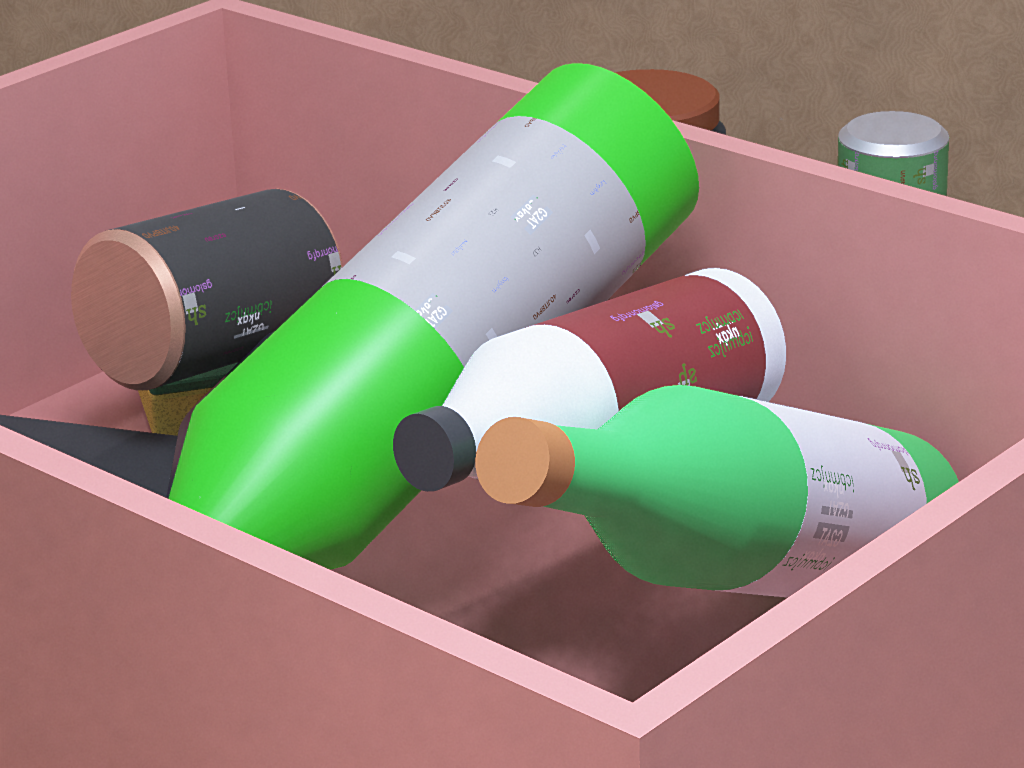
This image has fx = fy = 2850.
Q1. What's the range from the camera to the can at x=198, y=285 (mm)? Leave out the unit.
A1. 1264

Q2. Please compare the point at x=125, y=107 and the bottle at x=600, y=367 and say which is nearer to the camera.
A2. bottle at x=600, y=367

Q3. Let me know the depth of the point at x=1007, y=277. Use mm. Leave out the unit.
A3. 1180

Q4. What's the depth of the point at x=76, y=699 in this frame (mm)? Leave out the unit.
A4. 1046

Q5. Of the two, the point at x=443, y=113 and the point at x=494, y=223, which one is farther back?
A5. point at x=443, y=113

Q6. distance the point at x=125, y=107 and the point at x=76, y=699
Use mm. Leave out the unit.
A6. 454

